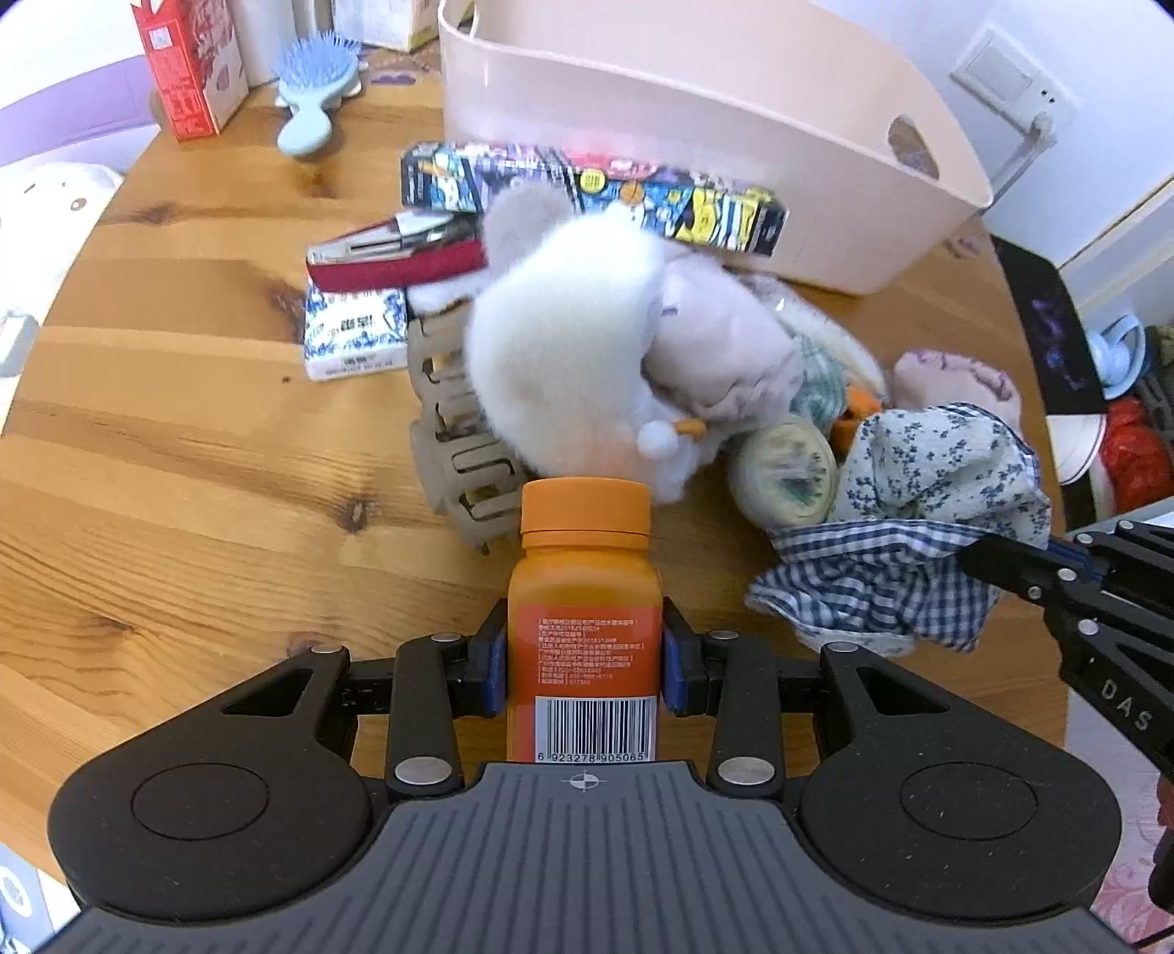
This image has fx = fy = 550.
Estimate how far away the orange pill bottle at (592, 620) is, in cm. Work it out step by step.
Actual size ≈ 3.3 cm
Edge pixels: (507, 619), (660, 622)
Apparent size = √((660 − 507)² + (622 − 619)²) = 153 px
Distance = focal length × actual size ÷ apparent size = 550 × 3.3 ÷ 153 = 11.9 cm
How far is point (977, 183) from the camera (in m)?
0.218
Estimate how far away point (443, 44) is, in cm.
16.4
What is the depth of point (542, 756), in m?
0.107
